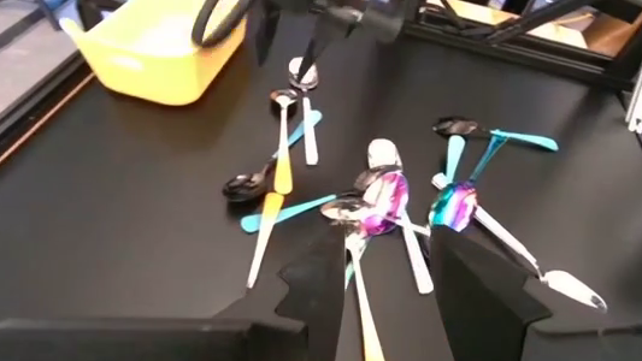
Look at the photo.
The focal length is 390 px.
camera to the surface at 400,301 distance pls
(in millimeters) about 344 mm
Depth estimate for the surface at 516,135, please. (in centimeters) about 48.5 cm
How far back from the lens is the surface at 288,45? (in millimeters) about 566 mm
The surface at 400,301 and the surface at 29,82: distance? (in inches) about 74.3 in
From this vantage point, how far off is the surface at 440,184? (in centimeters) about 42.4 cm
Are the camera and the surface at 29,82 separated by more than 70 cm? yes
